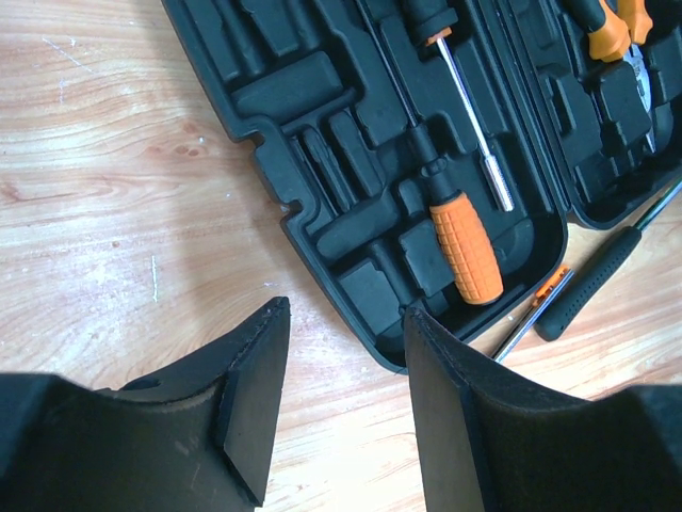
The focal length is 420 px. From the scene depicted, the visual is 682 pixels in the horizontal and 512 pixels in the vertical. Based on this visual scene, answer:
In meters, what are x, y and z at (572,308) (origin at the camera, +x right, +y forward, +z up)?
(0.152, 0.278, -0.033)

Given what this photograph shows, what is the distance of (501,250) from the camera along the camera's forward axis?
25.5 cm

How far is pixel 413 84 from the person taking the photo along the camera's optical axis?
0.679 ft

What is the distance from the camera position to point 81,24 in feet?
0.576

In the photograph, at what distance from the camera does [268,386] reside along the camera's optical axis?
112 mm

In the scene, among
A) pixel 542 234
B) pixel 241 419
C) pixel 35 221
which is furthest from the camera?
pixel 542 234

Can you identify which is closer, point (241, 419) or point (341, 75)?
point (241, 419)

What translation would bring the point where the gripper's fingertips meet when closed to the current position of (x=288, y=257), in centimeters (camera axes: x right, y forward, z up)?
(-3.0, 6.9, 2.0)

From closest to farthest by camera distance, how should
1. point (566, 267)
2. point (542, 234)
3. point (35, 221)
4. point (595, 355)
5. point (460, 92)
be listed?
point (35, 221), point (460, 92), point (542, 234), point (566, 267), point (595, 355)

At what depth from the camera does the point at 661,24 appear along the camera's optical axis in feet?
0.872

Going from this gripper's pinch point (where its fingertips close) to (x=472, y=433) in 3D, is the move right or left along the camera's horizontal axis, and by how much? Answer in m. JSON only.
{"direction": "right", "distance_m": 0.021}

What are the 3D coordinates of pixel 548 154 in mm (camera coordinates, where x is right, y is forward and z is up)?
(113, 233, 60)

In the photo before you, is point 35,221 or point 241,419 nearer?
point 241,419

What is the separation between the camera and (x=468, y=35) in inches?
8.43

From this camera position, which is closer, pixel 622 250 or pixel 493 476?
pixel 493 476

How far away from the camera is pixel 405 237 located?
0.699 feet

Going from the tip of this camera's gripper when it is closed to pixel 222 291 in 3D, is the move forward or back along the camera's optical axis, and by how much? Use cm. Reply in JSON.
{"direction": "forward", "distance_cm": 5.9}

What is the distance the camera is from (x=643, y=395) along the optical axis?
0.033 m

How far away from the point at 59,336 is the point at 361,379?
0.153 m

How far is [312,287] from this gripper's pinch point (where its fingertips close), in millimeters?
78

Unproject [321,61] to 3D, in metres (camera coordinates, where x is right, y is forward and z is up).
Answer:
(-0.012, 0.195, 0.093)

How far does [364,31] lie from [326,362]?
0.170 m

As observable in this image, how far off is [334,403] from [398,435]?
0.050 m

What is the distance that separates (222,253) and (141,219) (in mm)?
40

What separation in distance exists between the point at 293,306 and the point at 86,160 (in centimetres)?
11.7

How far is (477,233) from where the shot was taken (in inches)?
8.66

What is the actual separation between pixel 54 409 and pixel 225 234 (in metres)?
0.175
